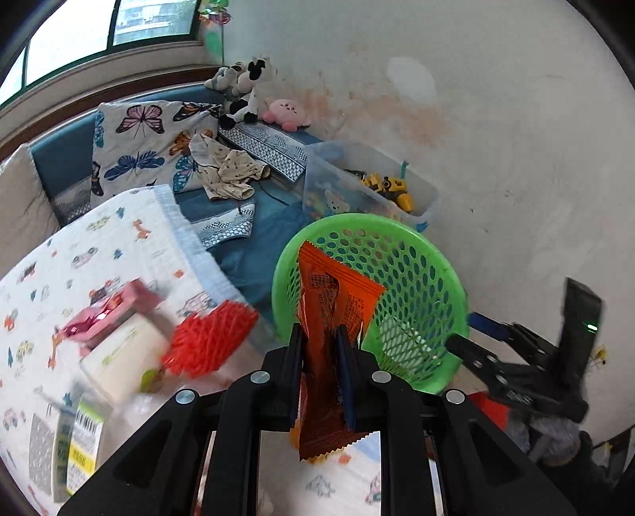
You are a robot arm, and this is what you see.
The orange wrapper at pixel (331, 318) and the green basket at pixel (417, 294) are 0.33 metres apart.
Point (487, 214) and point (335, 221) are 0.68 metres apart.
Point (434, 262) and point (482, 312) are 0.76 metres apart.
Point (397, 288) and point (324, 119) are 0.85 metres apart.
When the green basket at pixel (417, 294) and point (324, 119) are compared by camera distance, the farther is point (324, 119).
Point (141, 156) has a depth from the camera of 0.70 metres.
Measured from the camera, the farther of the orange wrapper at pixel (331, 318) and point (397, 288) is point (397, 288).
The camera sees point (335, 221) at a depth of 0.34 metres.
